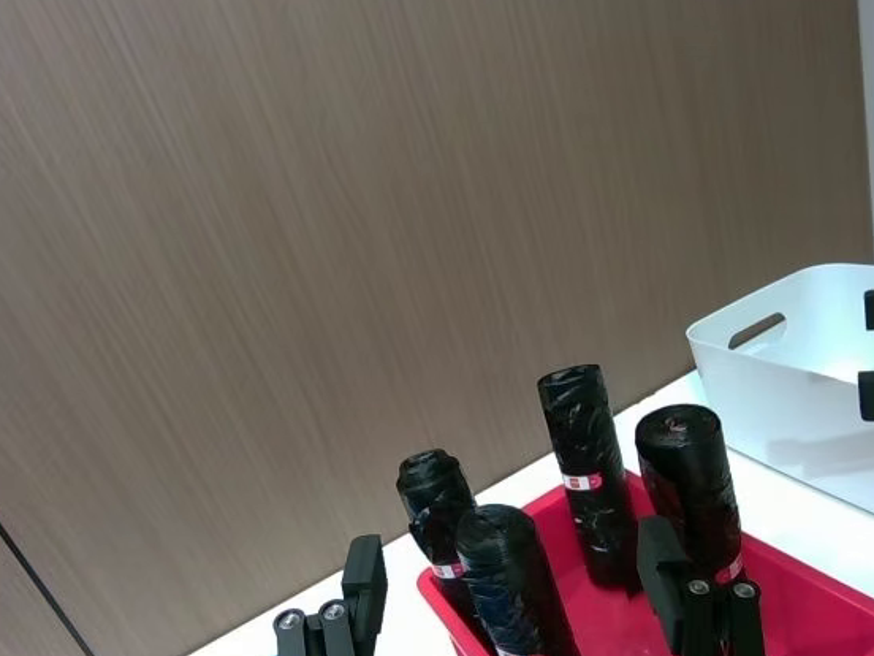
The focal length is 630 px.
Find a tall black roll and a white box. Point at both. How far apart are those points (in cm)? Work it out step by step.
Tall black roll: pixel (509, 579), depth ≈ 29.2 cm
White box: pixel (784, 396), depth ≈ 47.7 cm
Gap across the image ≈ 22.9 cm
Depth gap = 47.7 − 29.2 = 18.5 cm
Total distance = √(gap across the image² + depth gap²) = √(22.9² + 18.5²) = 29.4 cm
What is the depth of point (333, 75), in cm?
50.8
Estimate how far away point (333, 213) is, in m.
0.528
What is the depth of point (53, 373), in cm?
45.8
